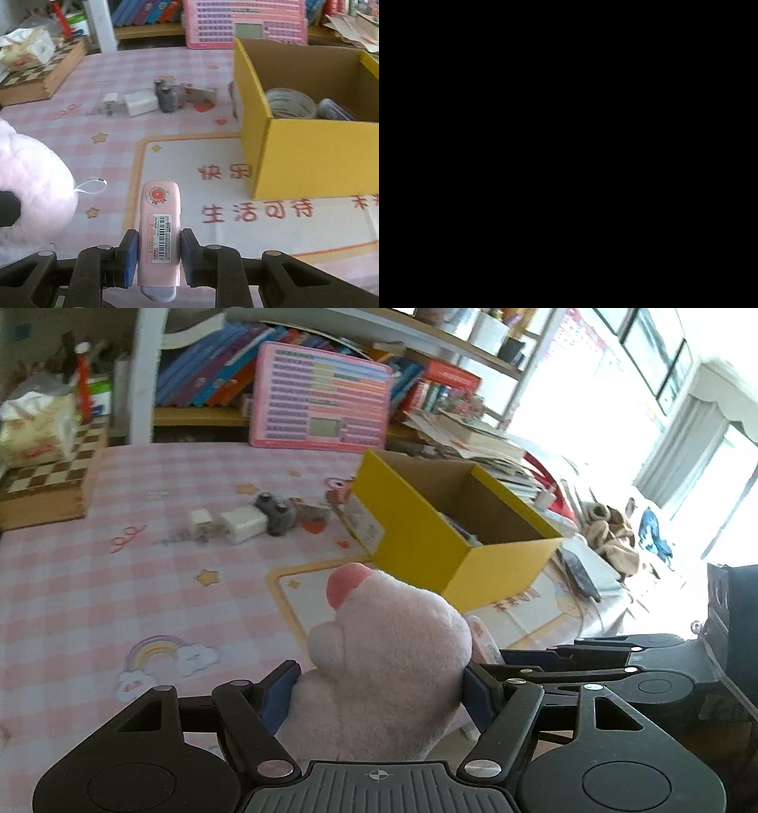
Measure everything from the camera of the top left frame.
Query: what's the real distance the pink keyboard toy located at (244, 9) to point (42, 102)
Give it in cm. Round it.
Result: approx. 54 centimeters
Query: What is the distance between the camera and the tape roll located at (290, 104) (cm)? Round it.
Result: approx. 42 centimeters
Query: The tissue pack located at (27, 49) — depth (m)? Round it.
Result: approx. 0.50 meters
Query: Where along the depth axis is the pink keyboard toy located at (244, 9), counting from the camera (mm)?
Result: approx. 612 millimeters
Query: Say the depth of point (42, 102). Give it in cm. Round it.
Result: approx. 52 centimeters
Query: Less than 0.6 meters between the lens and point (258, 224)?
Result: yes
